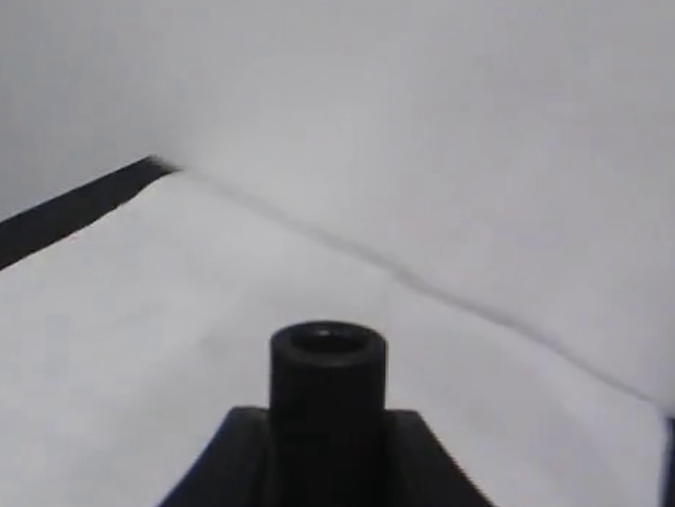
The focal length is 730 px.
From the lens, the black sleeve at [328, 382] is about 9.9 cm away.
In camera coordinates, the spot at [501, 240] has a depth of 62.2 cm.
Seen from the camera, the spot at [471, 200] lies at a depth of 61.9 cm.
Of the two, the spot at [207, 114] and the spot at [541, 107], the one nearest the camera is the spot at [541, 107].
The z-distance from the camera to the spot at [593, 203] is 56.9 cm.
